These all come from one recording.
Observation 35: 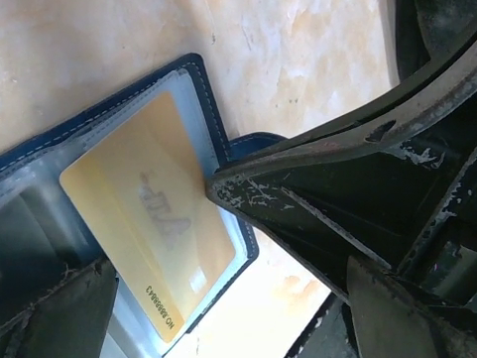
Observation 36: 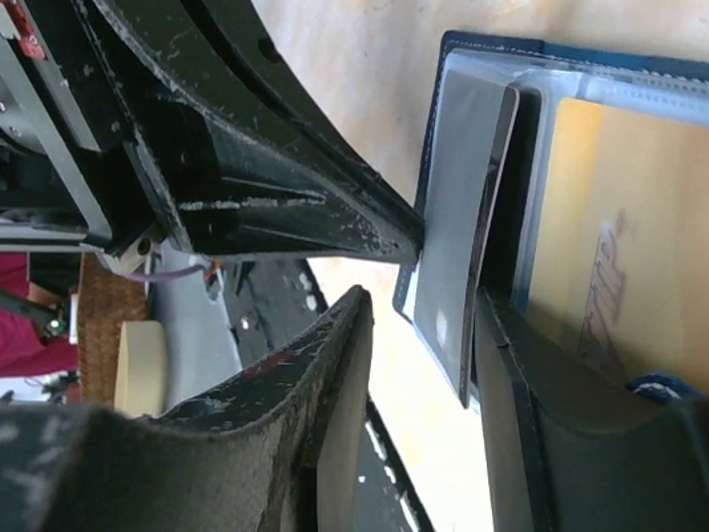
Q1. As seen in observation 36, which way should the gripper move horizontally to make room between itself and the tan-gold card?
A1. left

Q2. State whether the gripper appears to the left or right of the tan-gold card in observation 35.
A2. right

